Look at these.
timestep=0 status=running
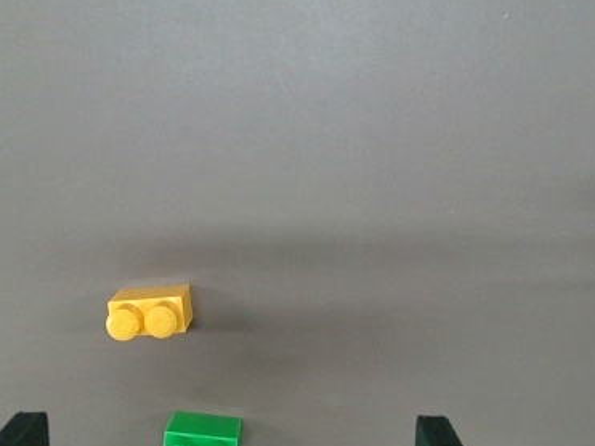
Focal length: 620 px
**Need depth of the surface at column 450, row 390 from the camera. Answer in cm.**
Roughly 56.6 centimeters

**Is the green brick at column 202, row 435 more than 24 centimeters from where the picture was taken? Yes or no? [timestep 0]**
Yes

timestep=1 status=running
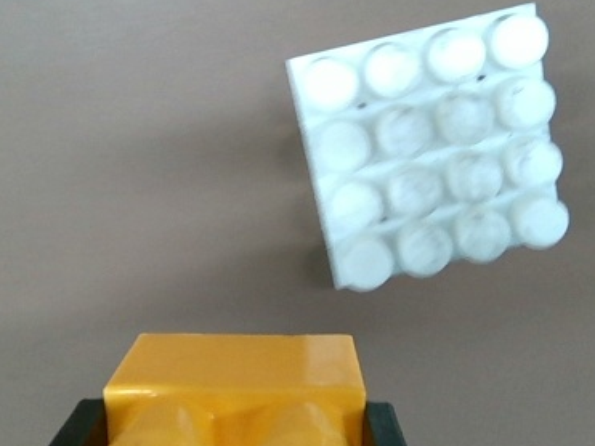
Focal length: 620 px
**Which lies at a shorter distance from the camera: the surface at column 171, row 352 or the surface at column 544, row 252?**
The surface at column 171, row 352

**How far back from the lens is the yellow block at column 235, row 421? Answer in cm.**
Roughly 14.6 centimeters

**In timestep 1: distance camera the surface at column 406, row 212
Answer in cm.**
Roughly 32.7 centimeters

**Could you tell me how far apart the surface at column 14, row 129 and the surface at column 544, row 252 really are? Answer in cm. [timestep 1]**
Roughly 29.9 centimeters

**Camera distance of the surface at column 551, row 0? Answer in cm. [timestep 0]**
Roughly 50.5 centimeters

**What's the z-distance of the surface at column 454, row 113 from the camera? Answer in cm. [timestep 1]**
Roughly 30.9 centimeters

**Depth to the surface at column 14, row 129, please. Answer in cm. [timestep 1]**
Roughly 31.2 centimeters

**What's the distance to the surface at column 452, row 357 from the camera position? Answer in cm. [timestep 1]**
Roughly 37.9 centimeters

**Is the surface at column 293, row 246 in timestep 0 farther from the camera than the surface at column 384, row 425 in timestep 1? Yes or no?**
Yes

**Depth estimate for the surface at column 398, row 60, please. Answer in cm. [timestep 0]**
Roughly 51.3 centimeters

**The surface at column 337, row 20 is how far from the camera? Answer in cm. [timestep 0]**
Roughly 50.6 centimeters

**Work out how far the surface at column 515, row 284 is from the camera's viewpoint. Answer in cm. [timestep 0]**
Roughly 54.9 centimeters

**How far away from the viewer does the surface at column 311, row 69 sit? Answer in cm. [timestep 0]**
Roughly 51.3 centimeters

